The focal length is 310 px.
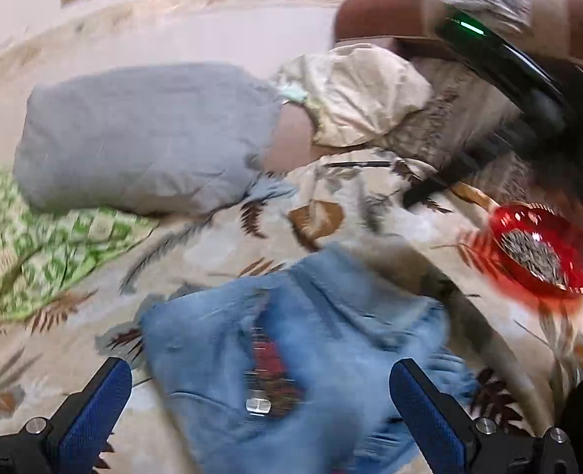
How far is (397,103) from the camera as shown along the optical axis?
700mm

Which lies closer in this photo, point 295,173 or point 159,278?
point 159,278

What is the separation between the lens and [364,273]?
0.25 metres

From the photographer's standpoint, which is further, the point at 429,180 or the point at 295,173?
the point at 295,173

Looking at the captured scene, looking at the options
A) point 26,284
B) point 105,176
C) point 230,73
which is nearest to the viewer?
point 26,284

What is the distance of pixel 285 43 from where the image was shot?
2.984 feet

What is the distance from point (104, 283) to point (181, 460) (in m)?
0.33

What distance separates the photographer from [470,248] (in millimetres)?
385

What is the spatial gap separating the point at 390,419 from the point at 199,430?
118 mm

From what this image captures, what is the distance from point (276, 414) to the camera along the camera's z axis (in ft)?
0.49

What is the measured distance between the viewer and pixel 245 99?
0.61 metres

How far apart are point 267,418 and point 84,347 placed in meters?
0.28

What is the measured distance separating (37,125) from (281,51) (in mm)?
783

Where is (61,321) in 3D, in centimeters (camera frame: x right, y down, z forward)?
(-32.7, 11.3, 33.3)

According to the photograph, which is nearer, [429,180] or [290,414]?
[290,414]

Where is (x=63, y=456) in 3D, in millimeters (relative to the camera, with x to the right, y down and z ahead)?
(-56, 54, 45)

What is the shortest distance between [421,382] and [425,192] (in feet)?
0.45

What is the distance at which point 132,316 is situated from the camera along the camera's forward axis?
0.34 metres

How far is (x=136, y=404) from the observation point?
22.8 cm

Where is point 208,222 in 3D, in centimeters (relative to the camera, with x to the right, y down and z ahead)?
(-14.5, -2.7, 52.8)

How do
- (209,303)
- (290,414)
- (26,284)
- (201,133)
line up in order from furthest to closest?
(201,133), (26,284), (209,303), (290,414)

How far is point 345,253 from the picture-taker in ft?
0.90

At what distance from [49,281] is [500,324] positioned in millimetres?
639
